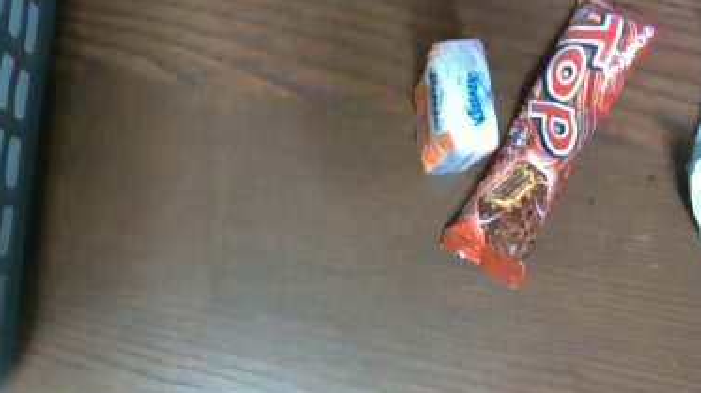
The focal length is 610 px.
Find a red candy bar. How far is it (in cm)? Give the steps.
Pixel: (491, 234)
Edge pixels: (478, 265), (625, 11)
Span in pixels = √((625 − 478)² + (265 − 11)²) = 293 px
Real span ≈ 16.5 cm
Distance = focal length × real span ÷ span in pixels = 610 × 16.5 ÷ 293 = 34.4 cm
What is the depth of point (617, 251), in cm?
35.8
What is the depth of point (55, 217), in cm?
37.0
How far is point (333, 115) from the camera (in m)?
0.365
